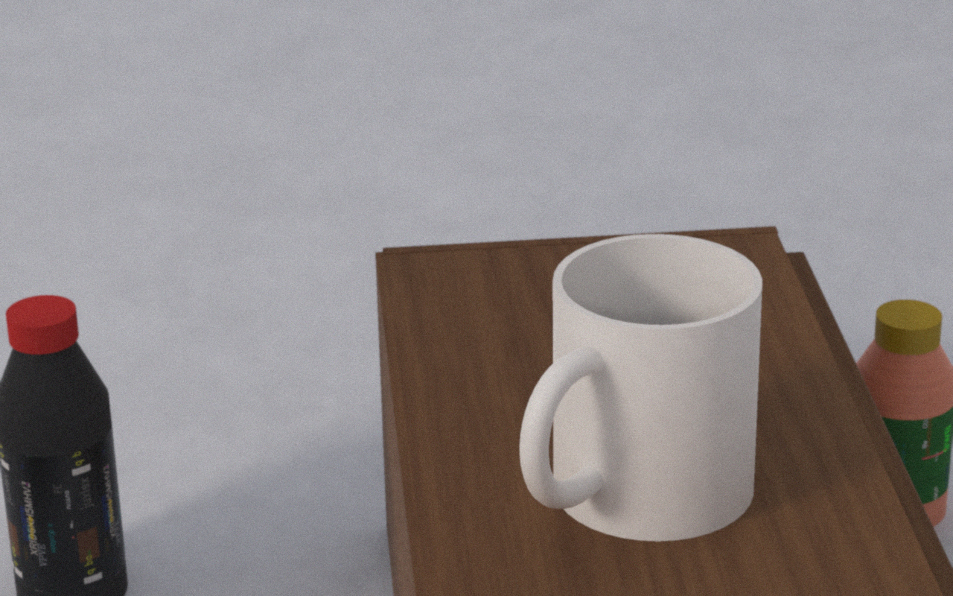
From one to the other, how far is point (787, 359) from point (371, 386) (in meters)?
0.336

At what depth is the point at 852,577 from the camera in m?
0.848

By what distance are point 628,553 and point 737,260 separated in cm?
11.3

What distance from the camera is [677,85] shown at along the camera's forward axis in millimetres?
1626

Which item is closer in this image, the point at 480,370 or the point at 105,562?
the point at 480,370

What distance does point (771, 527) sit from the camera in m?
0.878

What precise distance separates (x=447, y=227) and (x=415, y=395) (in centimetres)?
47.7

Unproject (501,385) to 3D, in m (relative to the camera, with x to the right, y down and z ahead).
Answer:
(0.010, 0.035, 0.973)

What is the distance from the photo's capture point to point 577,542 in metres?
0.871

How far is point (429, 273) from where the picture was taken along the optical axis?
3.485ft

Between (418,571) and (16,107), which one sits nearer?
(418,571)

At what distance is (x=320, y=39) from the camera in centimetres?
171.1

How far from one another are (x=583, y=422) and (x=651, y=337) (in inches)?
1.88

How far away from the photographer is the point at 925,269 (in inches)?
54.26

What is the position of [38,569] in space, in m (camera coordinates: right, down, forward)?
(-0.194, 0.120, 1.075)

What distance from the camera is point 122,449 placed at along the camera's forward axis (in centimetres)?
121.7
